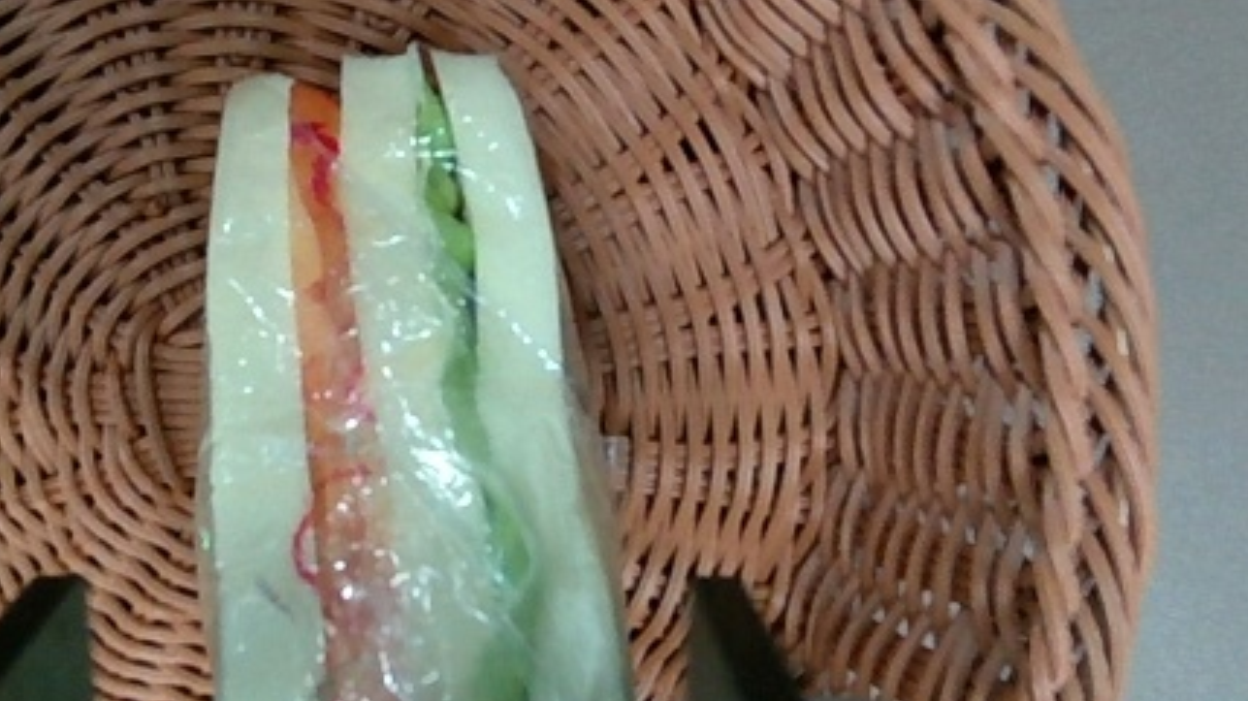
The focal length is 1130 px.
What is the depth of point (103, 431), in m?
0.222
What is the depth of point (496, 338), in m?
0.158
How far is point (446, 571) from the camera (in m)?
0.150
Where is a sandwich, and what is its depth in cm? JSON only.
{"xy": [400, 522], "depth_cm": 15.0}
